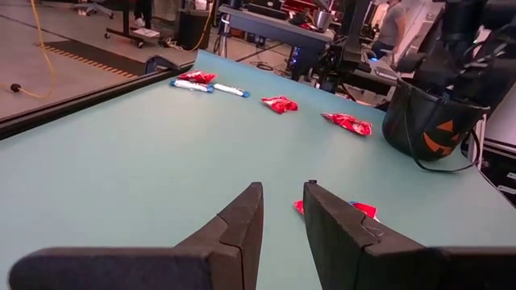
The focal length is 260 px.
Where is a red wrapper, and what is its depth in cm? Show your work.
Location: (347, 121)
Opposite edges: (326, 112), (371, 131)
Size in pixels = √((371 − 326)² + (131 − 112)²) = 49 px
Actual size ≈ 11.1 cm
Distance from the camera = focal length × actual size ÷ size in pixels = 260 × 11.1 ÷ 49 = 58.9 cm
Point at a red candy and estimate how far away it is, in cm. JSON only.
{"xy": [280, 104], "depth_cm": 60.3}
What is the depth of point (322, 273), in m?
0.08
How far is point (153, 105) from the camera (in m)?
0.48
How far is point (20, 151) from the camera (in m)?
0.30
